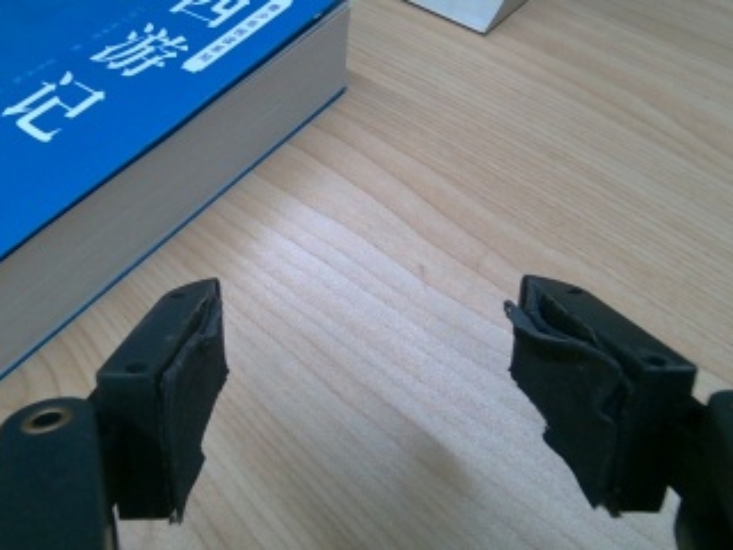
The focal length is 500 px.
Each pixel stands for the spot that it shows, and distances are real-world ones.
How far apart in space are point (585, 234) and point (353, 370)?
9.2 cm

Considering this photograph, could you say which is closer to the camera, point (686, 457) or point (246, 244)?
point (686, 457)

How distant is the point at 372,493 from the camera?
11.9 centimetres

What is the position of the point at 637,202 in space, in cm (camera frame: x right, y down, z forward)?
(9.4, -2.5, 18.0)

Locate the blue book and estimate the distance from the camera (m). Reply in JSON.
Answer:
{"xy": [17, 127], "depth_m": 0.128}

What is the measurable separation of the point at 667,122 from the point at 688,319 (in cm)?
9.3

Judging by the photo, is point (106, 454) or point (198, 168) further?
point (198, 168)

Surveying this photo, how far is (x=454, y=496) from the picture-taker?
0.121 metres

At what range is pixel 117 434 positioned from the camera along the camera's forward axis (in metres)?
0.063

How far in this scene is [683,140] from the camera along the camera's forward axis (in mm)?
201

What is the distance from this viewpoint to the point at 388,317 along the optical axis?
14.6cm

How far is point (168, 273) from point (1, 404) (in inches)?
2.16

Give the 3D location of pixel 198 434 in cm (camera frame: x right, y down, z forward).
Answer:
(-2.6, 2.5, 7.6)

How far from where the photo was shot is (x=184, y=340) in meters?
0.074

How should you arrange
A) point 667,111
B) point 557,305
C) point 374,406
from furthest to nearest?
point 667,111 > point 374,406 > point 557,305

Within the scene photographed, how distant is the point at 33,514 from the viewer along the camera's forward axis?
4.7cm

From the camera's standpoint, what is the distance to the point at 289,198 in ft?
0.552

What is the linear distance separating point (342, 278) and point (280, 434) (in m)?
0.050
